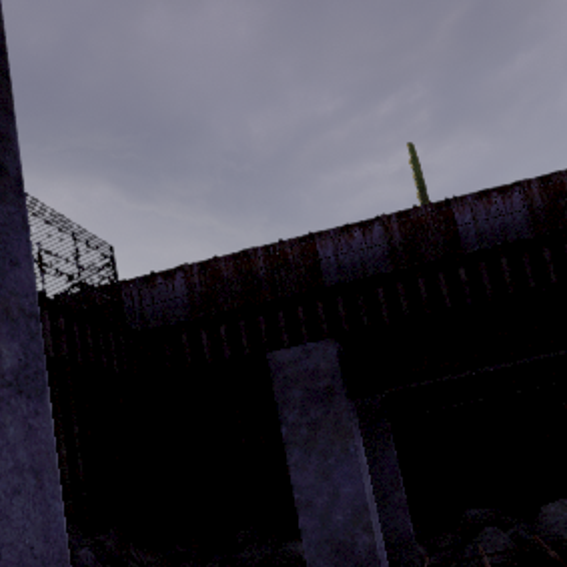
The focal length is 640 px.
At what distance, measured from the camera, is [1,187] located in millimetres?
1189

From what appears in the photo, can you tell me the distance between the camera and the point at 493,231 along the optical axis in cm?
1757

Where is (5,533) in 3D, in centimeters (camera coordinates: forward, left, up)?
(94, 40, -37)

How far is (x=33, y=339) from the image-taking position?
1.15 metres

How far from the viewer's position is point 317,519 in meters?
5.18

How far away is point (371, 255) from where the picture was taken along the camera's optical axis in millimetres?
18215

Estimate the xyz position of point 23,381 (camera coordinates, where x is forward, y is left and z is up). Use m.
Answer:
(1.09, 0.42, -0.17)

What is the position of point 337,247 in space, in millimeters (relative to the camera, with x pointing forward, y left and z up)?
(18512, -1633, 949)

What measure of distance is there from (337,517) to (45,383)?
176 inches

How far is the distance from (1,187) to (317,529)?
182 inches

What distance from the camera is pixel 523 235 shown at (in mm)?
17345

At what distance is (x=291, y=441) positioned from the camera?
5.39m

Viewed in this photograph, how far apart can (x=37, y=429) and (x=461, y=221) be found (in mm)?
17751

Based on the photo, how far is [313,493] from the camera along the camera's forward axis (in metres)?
5.24

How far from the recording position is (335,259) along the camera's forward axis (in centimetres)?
1844

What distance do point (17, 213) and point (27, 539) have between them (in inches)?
22.4
